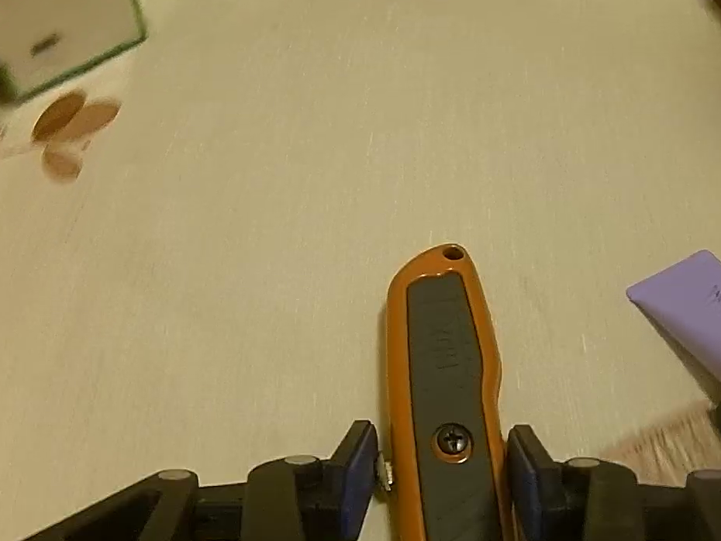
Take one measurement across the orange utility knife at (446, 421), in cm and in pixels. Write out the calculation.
Real size ~ 2.8 cm
Edge pixels: (391, 427), (498, 417)
Size in pixels = sqrt((498 - 391)**2 + (427 - 417)**2) = 107 px
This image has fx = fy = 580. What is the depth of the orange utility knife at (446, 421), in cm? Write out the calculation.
Distance = focal length * real size / size in pixels = 580 * 2.8 / 107 = 15.2 cm
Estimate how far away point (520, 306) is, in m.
0.203
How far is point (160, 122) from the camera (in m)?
0.257
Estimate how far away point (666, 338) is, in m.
0.198
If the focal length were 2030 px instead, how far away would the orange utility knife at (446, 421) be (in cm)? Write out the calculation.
Distance = focal length * real size / size in pixels = 2030 * 2.8 / 107 = 53.1 cm
